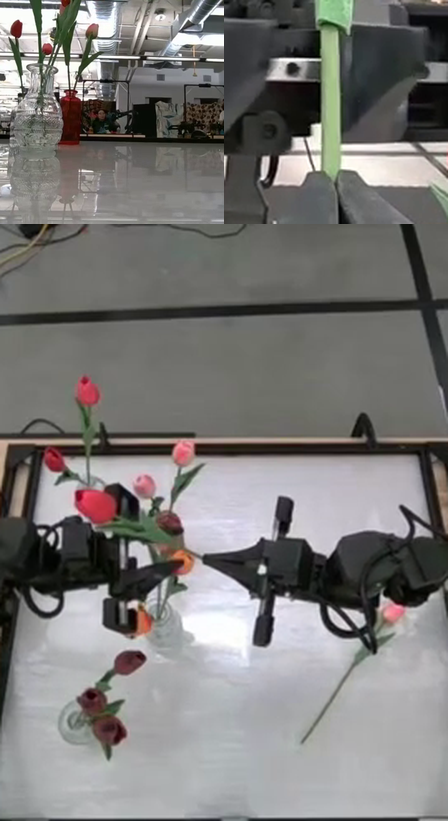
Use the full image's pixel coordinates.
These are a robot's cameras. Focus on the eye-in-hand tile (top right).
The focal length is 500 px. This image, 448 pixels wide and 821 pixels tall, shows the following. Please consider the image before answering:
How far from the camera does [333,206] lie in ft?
0.284

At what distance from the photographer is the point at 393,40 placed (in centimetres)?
15.6

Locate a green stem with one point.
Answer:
(328, 96)

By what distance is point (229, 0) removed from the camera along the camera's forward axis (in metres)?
0.211

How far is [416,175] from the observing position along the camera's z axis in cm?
311.9

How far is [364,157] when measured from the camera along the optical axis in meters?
3.311

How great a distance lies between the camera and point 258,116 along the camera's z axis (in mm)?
205

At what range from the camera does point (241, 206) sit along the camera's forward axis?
559 millimetres
